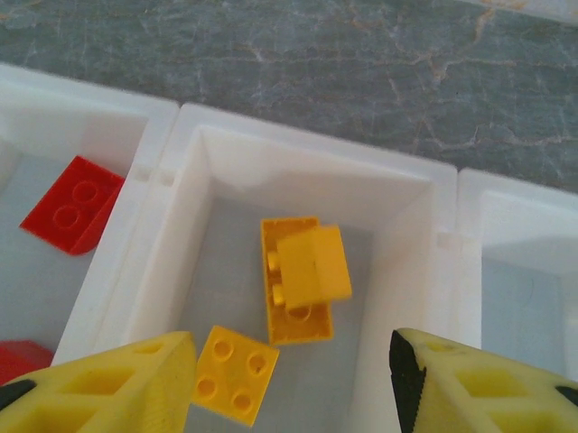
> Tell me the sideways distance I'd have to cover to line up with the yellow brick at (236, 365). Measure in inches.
From here, 0.9 in left.
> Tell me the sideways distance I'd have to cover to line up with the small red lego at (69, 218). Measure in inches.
From here, 4.5 in left.
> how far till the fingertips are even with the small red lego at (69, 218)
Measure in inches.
It's 3.7 in.
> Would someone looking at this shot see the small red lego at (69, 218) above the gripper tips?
Yes.
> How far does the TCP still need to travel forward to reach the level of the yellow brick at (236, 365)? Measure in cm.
Approx. 3.9 cm.
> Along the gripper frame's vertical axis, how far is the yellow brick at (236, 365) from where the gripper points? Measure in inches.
Go 2.0 in down.
